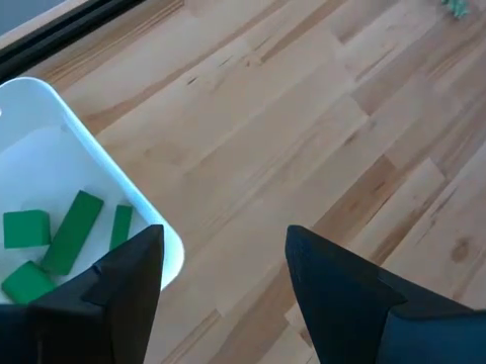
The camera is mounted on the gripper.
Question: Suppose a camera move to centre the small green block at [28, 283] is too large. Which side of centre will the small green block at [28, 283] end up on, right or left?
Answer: right

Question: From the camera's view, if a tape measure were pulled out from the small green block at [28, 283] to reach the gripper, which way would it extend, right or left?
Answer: right

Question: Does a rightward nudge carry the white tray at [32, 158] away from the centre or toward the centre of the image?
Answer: toward the centre

